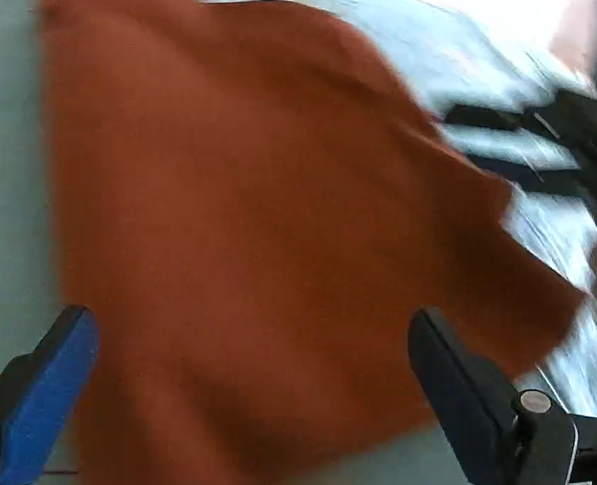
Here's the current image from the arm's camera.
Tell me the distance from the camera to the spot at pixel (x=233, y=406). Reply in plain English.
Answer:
Looks like 5.7 inches.
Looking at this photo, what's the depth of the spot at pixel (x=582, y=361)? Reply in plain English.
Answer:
The depth is 9.3 inches.
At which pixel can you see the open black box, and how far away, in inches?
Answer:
I don't see any open black box in this image.
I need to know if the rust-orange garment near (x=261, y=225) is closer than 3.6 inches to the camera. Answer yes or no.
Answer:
No.
